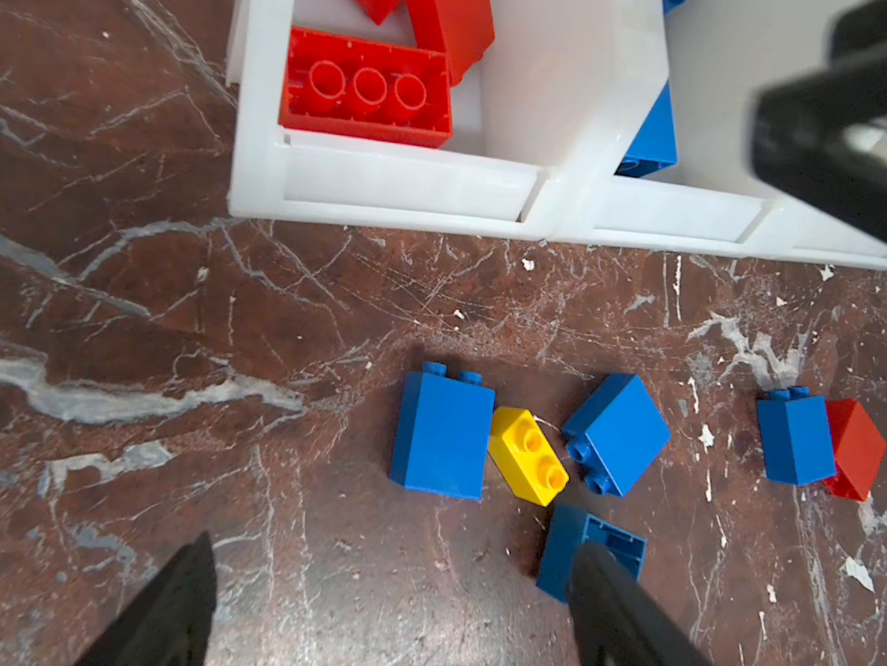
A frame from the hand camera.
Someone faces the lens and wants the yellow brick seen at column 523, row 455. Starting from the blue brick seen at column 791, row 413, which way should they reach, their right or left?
right
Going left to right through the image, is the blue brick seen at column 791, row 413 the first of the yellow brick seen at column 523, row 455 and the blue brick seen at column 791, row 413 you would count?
no
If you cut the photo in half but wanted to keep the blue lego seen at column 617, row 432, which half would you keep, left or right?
right
